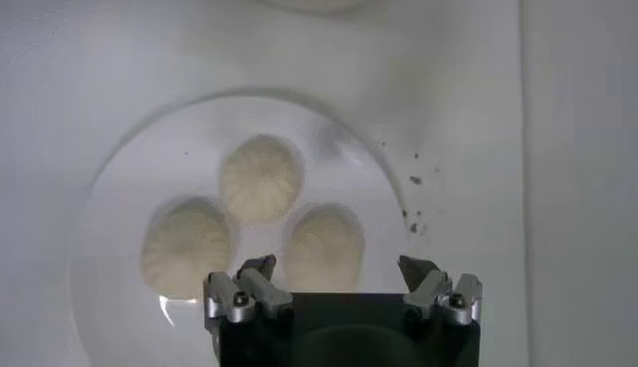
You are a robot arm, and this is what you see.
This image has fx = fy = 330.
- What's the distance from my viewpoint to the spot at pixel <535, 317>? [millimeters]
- 361 mm
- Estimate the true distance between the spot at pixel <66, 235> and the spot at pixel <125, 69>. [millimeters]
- 167 mm
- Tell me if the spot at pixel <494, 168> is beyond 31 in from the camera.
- nope
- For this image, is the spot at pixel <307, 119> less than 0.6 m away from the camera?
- yep
